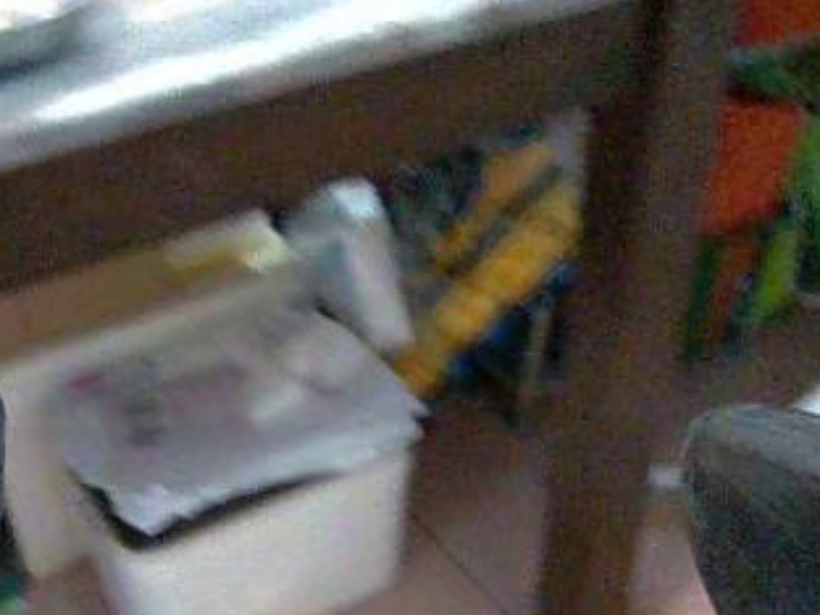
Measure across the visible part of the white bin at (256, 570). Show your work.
Real span ≈ 30.7 cm
Opposite edges: (105, 590), (399, 552)
Span in the image = √((399 − 105)² + (590 − 552)²) = 296 px
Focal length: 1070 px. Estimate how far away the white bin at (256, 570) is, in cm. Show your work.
Distance from the camera = focal length × real span ÷ span in the image = 1070 × 30.7 ÷ 296 = 111.0 cm
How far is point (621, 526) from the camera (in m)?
0.924
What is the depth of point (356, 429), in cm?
97.4
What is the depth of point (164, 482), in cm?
92.2
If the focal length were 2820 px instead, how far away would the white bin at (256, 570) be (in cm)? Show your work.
Distance from the camera = focal length × real span ÷ span in the image = 2820 × 30.7 ÷ 296 = 292.5 cm
